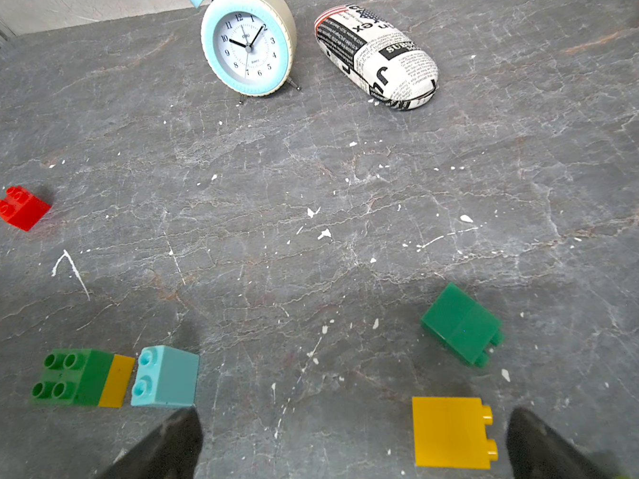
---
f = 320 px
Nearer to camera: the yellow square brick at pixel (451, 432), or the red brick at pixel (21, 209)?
The yellow square brick.
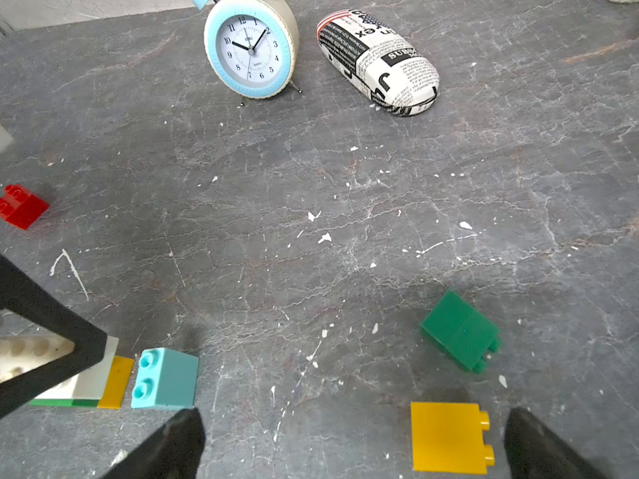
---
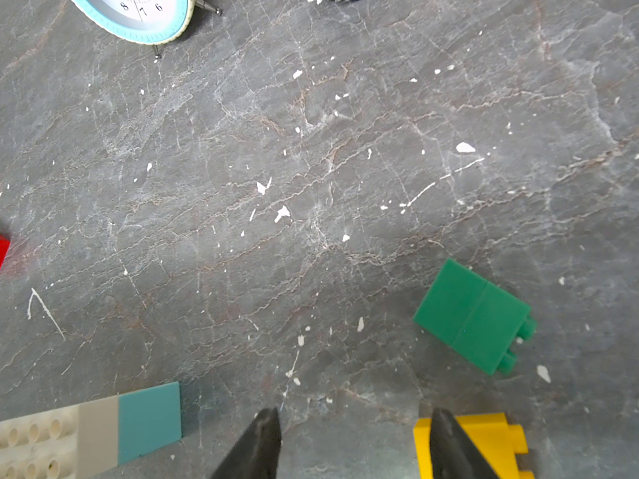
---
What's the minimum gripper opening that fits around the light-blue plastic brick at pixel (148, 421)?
Approximately 1.4 in.
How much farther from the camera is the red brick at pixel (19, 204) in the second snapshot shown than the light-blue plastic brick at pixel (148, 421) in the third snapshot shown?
5.0 in.
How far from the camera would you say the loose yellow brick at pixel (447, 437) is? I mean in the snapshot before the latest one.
Approximately 7.0 in.
